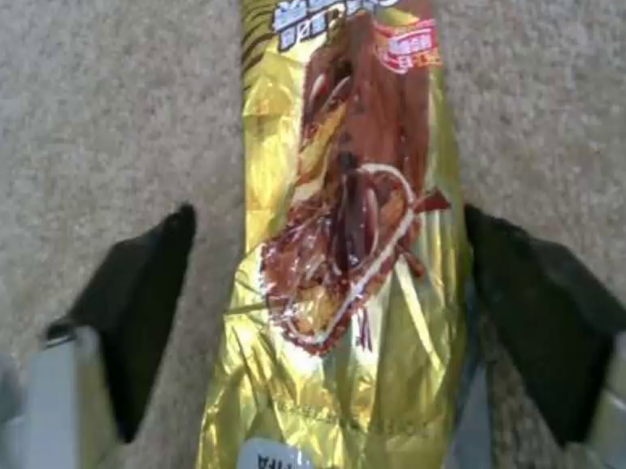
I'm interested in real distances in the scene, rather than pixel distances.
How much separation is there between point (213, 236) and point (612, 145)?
127 millimetres

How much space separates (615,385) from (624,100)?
0.275 feet

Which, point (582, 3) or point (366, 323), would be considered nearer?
point (366, 323)

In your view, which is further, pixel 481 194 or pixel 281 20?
pixel 281 20

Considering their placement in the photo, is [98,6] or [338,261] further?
[98,6]

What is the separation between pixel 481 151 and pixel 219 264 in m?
0.089

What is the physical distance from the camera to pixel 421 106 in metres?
0.121

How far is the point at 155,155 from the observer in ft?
0.457

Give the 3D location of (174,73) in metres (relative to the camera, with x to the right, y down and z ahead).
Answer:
(-0.055, -0.047, 0.150)

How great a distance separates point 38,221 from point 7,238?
0.012m

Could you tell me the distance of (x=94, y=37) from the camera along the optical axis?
161 millimetres

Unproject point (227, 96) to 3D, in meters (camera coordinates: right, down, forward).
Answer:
(-0.032, -0.039, 0.145)

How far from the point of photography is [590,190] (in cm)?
12.0

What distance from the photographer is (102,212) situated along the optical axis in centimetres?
13.4

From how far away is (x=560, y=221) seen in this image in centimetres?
11.8

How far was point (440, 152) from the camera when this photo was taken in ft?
0.384

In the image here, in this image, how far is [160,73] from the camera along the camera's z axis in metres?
0.151

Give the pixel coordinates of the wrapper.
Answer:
(344,206)
